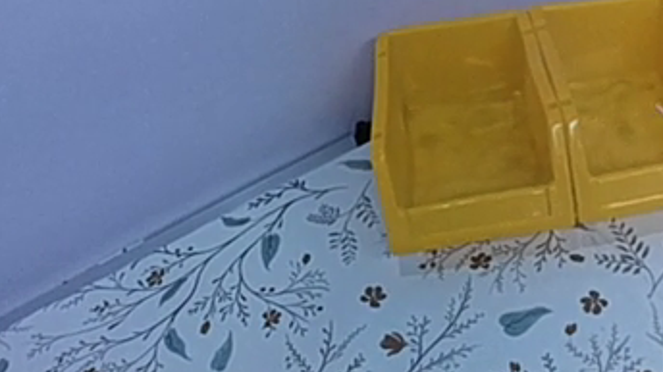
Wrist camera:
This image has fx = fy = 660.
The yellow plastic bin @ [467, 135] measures 120mm across.
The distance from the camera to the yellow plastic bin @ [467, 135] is 514mm.
